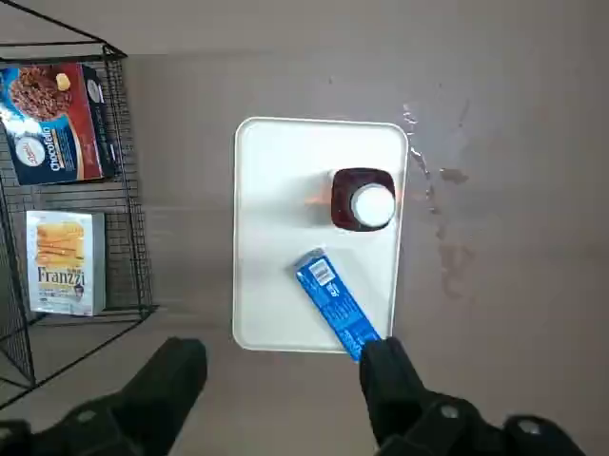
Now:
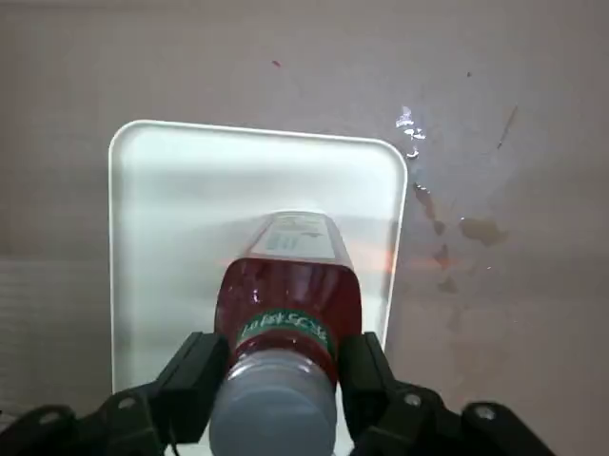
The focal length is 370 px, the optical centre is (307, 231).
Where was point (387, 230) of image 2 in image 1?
[398, 177]
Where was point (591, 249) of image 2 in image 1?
[518, 184]
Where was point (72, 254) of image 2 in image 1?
[210, 199]
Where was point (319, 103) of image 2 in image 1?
[356, 104]
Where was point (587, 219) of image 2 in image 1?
[514, 166]
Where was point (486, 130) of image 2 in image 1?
[452, 116]
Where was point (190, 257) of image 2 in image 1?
[282, 198]
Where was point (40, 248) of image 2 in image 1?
[190, 196]
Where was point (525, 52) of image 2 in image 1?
[471, 72]
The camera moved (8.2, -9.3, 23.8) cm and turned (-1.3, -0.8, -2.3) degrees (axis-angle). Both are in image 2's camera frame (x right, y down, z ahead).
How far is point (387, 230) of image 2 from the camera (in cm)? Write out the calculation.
Match in image 1: (398, 177)
Lens distortion: small
With the camera's turn undone = (398, 177) rotated by (1.3, 0.8, 2.3) degrees = (406, 172)
Shift in y = 172 - 230 = -58 px
Pixels from centre = 172 - 231 = -59 px
Depth = (focal length · move down - pixels from centre · move ahead) / shift = (370 · (-9.3) - (-59) · 23.8) / (-58) = (-3441 - (-1404.2)) / (-58) = -2036.8 / (-58) = 35.1 cm
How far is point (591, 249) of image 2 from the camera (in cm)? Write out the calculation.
Match in image 1: (518, 184)
Lens distortion: small
With the camera's turn undone = (518, 184) rotated by (1.3, 0.8, 2.3) degrees = (527, 184)
Shift in y = 184 - 249 = -65 px
Pixels from centre = 184 - 231 = -47 px
Depth = (focal length · move down - pixels from centre · move ahead) / shift = (370 · (-9.3) - (-47) · 23.8) / (-65) = (-3441 - (-1118.6)) / (-65) = -2322.4 / (-65) = 35.7 cm
